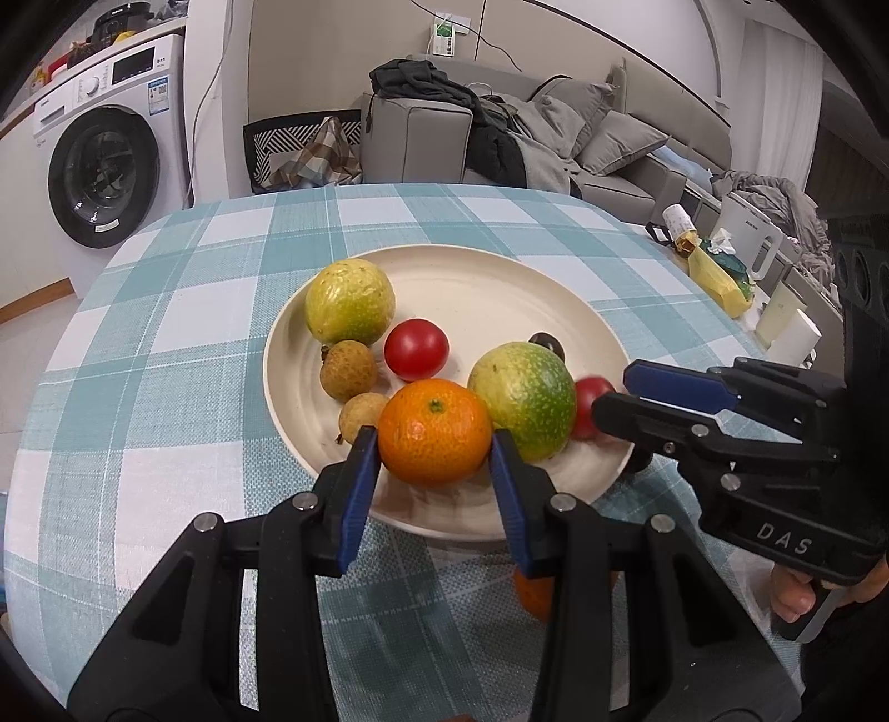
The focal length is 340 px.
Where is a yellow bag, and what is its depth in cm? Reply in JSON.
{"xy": [705, 271], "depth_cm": 49.1}
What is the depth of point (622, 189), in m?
1.129
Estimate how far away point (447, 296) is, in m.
0.231
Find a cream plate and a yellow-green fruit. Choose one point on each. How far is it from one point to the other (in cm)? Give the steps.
Cream plate: at (486, 299), depth ≈ 23.3 cm
Yellow-green fruit: at (350, 299), depth ≈ 15.7 cm
Offset across the image ≈ 7.6 cm
Depth offset = 23.3 − 15.7 = 7.6 cm
Straight-line distance = √(offset across the image² + depth offset²) = √(7.6² + 7.6²) = 10.7 cm
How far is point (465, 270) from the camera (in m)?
0.241
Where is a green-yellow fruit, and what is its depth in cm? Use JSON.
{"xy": [526, 387], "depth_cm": 12.6}
